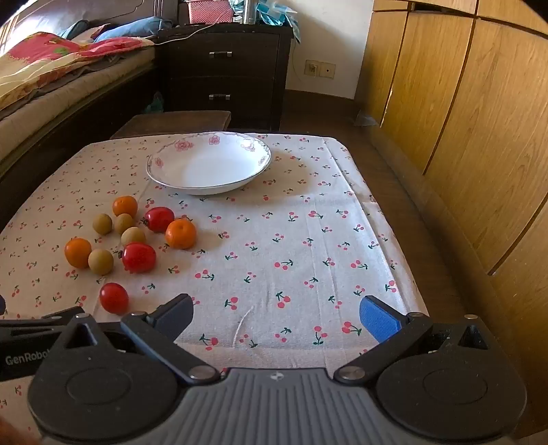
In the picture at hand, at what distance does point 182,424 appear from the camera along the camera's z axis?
1.50 inches

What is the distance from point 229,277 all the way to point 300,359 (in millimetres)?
105

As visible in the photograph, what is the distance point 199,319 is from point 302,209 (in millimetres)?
191

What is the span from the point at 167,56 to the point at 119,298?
1.068m

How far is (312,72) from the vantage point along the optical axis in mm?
1223

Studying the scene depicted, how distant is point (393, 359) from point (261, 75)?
3.658ft

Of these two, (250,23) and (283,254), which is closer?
(283,254)

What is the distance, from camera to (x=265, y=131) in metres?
1.107

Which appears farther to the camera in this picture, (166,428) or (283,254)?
(283,254)

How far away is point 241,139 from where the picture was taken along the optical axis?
414mm

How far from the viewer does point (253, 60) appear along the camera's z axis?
861mm

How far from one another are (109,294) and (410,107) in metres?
1.040

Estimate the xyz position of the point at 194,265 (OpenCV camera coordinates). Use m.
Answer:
(-0.084, 0.028, 0.253)

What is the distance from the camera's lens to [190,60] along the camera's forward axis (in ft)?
2.726

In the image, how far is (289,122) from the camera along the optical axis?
1209mm

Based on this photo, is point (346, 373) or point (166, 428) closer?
point (166, 428)

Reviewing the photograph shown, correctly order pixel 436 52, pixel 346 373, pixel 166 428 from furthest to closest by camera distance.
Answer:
pixel 436 52 > pixel 346 373 > pixel 166 428

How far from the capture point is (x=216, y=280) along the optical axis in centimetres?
24.3

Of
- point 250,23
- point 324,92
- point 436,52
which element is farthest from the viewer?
point 324,92

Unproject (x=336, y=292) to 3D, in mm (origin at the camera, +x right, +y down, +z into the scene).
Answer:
(59, 53, 244)

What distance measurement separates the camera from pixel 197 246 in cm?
27.2

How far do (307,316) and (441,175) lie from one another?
0.703 m

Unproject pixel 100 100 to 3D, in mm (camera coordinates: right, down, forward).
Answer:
(-498, -390, 518)
